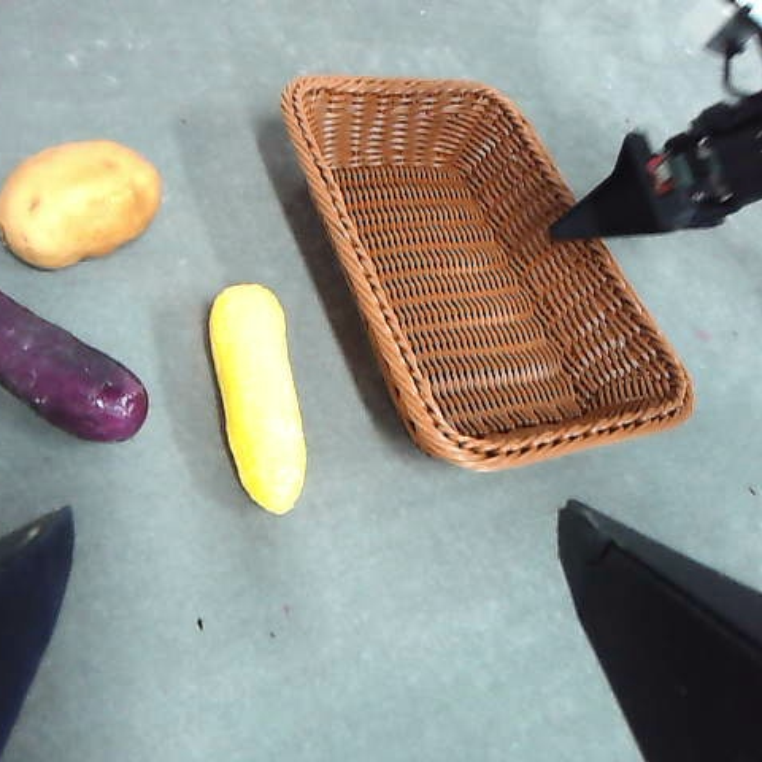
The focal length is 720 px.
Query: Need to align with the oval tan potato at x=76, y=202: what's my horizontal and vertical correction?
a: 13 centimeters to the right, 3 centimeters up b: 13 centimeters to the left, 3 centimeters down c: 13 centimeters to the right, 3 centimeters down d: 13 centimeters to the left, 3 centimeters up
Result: d
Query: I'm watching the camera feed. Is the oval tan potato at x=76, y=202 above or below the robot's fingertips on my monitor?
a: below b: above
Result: b
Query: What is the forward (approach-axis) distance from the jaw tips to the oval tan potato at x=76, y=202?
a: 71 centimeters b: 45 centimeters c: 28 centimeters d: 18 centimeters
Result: c
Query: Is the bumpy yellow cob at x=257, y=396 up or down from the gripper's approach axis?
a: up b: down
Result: b
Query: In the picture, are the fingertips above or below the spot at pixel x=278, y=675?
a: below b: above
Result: b
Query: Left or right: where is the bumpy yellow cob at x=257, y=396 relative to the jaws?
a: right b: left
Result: b
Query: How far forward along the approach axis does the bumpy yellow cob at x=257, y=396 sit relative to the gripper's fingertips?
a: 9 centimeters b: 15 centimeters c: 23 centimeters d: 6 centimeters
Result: c
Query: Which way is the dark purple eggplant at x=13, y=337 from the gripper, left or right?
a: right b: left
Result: b
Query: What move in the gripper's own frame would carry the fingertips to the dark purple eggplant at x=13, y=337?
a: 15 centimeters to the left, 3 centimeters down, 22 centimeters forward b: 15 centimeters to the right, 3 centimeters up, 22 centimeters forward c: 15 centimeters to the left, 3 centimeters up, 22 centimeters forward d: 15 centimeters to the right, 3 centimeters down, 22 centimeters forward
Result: a
